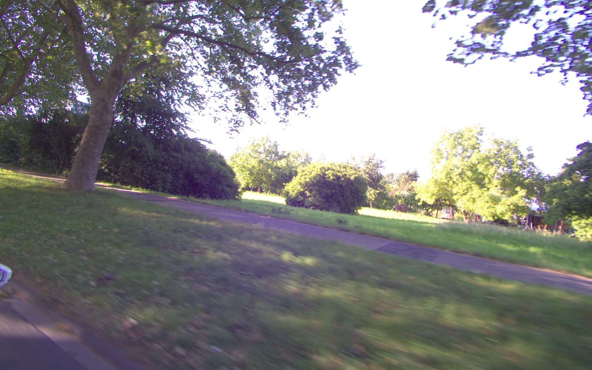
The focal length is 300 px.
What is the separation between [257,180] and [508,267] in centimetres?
6041

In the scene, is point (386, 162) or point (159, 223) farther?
point (386, 162)

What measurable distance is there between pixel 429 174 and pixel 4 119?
51.4 metres

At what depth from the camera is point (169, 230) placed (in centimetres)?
687

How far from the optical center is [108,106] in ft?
37.6

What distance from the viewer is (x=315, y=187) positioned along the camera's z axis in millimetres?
34099

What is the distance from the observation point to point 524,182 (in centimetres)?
3871

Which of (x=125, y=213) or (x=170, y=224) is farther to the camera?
(x=125, y=213)

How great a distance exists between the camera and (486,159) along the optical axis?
125 feet

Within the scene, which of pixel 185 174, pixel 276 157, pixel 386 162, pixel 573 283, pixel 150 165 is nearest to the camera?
pixel 573 283

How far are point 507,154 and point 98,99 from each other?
41.8 meters

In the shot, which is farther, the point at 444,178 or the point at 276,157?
the point at 276,157

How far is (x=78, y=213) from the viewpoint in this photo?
7615 millimetres

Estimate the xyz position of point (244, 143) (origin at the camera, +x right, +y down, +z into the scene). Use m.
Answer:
(-11.52, -10.46, 66.75)

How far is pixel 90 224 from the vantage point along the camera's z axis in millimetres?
6573

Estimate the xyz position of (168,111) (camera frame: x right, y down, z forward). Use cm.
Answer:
(-948, -579, 2244)

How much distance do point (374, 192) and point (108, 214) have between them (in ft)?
151

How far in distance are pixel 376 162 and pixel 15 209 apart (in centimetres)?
5144

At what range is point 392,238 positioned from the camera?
32.3 feet

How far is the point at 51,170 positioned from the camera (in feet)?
88.0

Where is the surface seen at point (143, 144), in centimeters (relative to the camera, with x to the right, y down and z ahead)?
(-1125, -347, 2228)

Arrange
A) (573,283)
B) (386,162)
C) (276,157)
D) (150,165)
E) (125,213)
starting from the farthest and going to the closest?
(276,157) > (386,162) > (150,165) > (125,213) > (573,283)

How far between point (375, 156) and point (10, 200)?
172 feet
